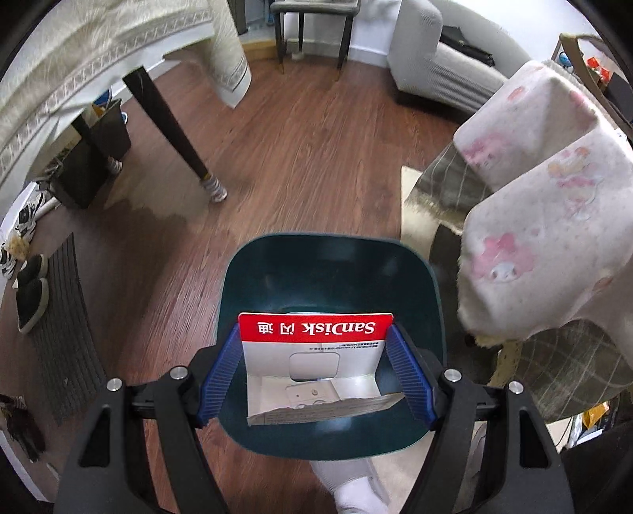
What is the direct line distance between the open dark teal trash bin seen at (276, 269) and the spot at pixel (510, 229)? Roughly is fine. Roughly 28 centimetres.
What is the direct line distance between the dark leg seen at (170, 131) and the spot at pixel (166, 267)? Roughly is fine. Roughly 33 centimetres.
What is the direct line distance between the spot at pixel (273, 126) and the spot at pixel (197, 72)? Roughly is fine. Roughly 98 centimetres.
What is the direct line distance between the spot at pixel (338, 203) and the spot at pixel (126, 173)? Roughly is fine. Roughly 78 centimetres.
Is it more than 40 centimetres from the camera to the open dark teal trash bin seen at (276, 269)? Return a boolean. False
